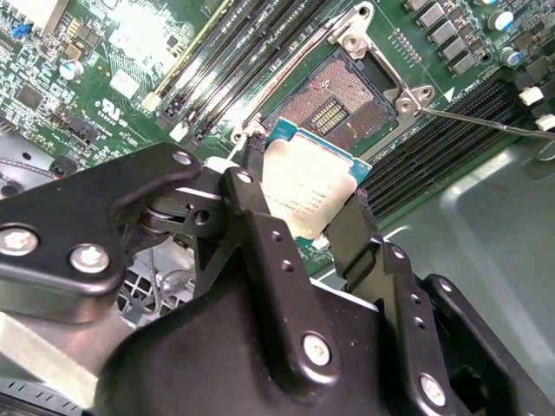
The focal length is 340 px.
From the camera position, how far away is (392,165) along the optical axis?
0.213 m

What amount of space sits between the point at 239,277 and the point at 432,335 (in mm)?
49

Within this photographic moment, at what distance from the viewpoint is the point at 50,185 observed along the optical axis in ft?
0.235

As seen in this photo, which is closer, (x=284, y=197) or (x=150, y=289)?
(x=284, y=197)

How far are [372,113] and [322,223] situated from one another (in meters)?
0.077

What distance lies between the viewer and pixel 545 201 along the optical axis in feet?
0.570

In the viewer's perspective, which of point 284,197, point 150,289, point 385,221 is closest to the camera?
point 284,197

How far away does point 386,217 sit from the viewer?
0.778 ft

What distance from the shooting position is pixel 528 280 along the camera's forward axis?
15.7 centimetres

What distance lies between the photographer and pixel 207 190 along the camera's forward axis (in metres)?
0.106

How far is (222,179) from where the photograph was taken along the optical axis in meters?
0.111

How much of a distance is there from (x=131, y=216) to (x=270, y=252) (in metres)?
0.037

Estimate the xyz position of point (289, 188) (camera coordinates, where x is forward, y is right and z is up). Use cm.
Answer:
(14.9, 0.5, 0.8)

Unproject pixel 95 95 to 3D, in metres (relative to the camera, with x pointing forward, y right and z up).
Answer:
(0.195, -0.104, 0.063)

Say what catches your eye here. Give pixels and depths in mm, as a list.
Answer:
- cpu (303,199): 152 mm

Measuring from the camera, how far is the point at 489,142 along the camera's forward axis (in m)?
0.202

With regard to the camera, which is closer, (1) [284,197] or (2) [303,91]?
(1) [284,197]

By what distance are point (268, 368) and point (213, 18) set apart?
165 millimetres
